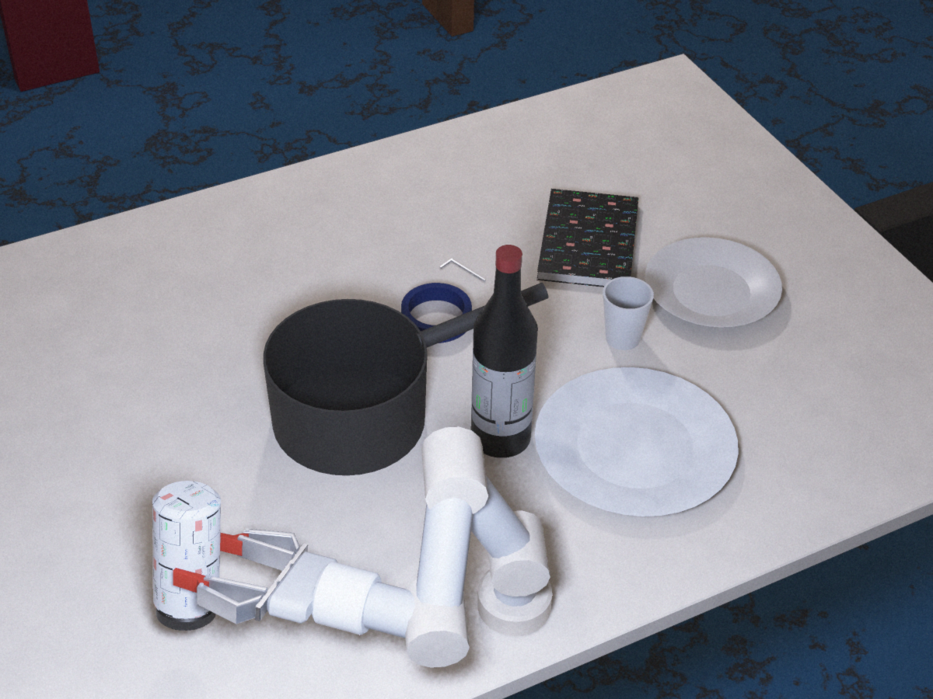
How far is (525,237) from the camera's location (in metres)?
2.222

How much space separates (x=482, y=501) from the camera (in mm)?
1559

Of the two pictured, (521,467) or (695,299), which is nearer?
(521,467)

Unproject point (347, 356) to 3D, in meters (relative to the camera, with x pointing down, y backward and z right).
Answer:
(0.010, -2.011, -0.156)

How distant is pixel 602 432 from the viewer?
1940mm

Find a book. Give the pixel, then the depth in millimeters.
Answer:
(588, 238), 2197 millimeters

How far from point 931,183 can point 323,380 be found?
153.5cm

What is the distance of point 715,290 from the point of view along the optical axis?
213.9 centimetres

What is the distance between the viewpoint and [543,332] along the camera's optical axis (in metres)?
2.077

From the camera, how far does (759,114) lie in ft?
11.579

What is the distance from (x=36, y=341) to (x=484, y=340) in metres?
0.650

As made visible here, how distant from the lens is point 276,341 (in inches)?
75.35

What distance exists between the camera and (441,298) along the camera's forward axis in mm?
2117

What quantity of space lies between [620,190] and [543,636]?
823 mm

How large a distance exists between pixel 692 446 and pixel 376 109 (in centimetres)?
179.8

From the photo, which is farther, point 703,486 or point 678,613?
point 703,486

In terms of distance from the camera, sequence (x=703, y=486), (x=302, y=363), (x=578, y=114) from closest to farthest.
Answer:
(x=703, y=486), (x=302, y=363), (x=578, y=114)

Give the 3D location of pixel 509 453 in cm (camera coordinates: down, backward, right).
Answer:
(12.9, -190.7, 5.4)

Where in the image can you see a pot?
[354,376]
